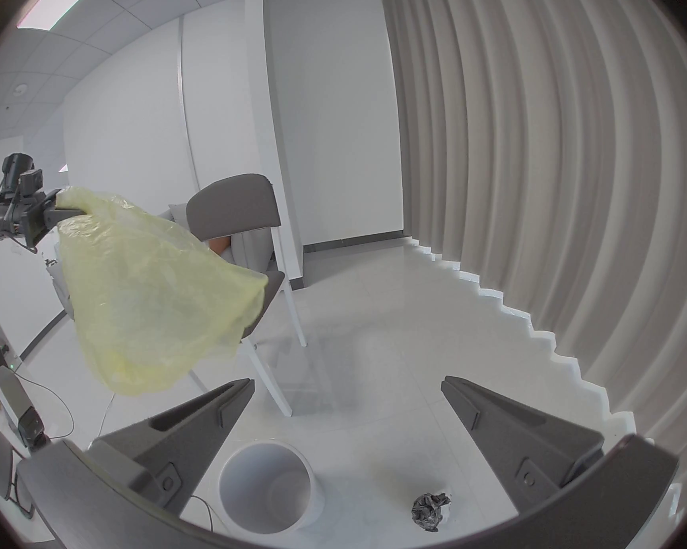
[INFO] the point at column 416, row 123 camera depth (m): 1.478
[INFO] the point at column 347, row 251 camera depth (m): 2.116
[INFO] the point at column 385, row 374 camera depth (m): 0.793
[INFO] the point at column 521, row 316 camera depth (m): 0.929
[INFO] the point at column 347, row 334 camera depth (m): 1.047
